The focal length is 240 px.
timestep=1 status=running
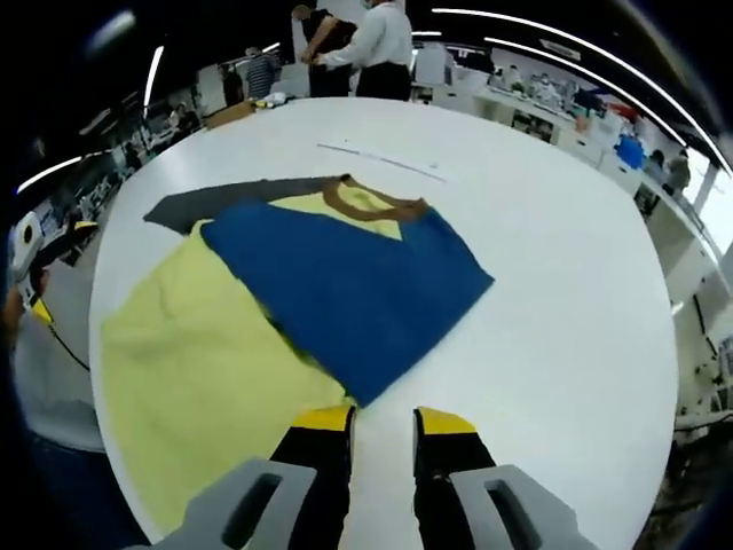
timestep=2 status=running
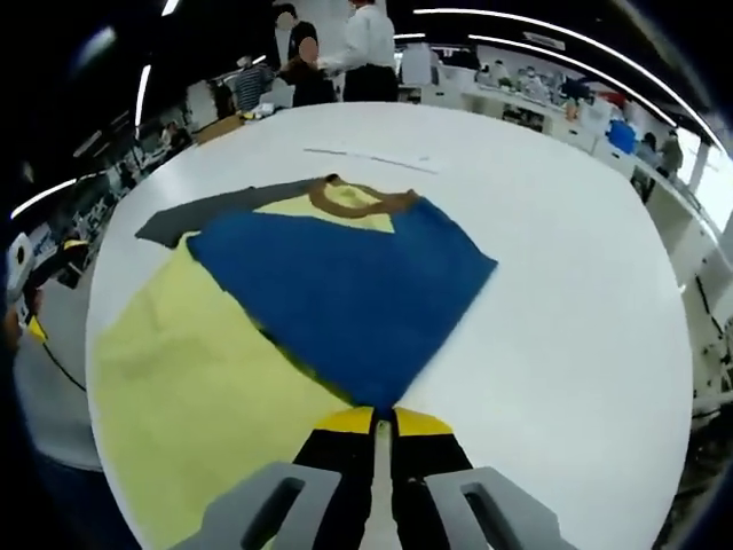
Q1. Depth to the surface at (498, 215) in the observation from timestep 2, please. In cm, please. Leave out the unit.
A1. 23.2

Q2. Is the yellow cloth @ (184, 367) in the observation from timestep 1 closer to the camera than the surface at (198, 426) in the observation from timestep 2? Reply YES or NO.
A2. NO

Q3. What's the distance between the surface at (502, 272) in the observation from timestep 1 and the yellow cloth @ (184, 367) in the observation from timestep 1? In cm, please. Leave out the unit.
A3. 29.9

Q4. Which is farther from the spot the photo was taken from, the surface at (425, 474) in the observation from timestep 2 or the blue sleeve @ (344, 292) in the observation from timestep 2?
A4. blue sleeve @ (344, 292) in the observation from timestep 2

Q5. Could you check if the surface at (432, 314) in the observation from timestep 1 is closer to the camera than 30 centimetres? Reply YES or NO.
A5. YES

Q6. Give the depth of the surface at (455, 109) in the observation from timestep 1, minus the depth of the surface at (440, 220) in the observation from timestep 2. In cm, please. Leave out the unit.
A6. 140.0

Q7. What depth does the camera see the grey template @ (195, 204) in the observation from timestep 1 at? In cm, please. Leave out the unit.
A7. 31.5

